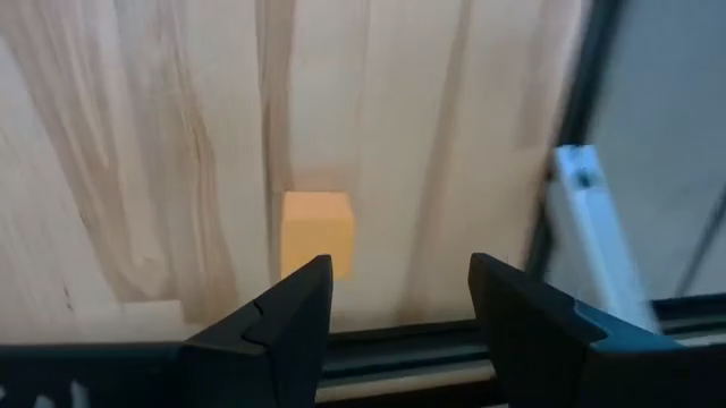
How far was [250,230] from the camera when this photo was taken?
17.5 cm

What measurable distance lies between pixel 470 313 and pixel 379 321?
58 millimetres

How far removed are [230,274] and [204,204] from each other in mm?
39

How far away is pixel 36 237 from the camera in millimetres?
156

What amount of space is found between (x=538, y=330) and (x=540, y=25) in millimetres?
146

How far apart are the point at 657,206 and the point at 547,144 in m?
0.096

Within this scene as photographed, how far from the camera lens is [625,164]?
20.3 centimetres

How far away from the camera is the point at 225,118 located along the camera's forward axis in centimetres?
15.2

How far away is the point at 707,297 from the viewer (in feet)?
0.854

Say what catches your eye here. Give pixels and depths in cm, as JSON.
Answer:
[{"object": "small orange block", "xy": [315, 231], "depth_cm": 15.2}, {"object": "black frame rail", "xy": [455, 339], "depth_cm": 21.8}]

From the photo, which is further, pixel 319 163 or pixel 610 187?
pixel 610 187

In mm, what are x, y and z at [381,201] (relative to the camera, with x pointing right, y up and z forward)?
(7, 3, 182)

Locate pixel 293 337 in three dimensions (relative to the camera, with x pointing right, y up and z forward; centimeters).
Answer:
(-1.4, -2.4, 6.9)

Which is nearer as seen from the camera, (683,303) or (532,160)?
(532,160)

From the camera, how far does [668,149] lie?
0.205 metres

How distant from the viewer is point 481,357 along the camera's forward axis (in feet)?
0.714

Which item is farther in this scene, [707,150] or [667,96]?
[707,150]

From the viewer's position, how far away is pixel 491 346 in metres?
0.090
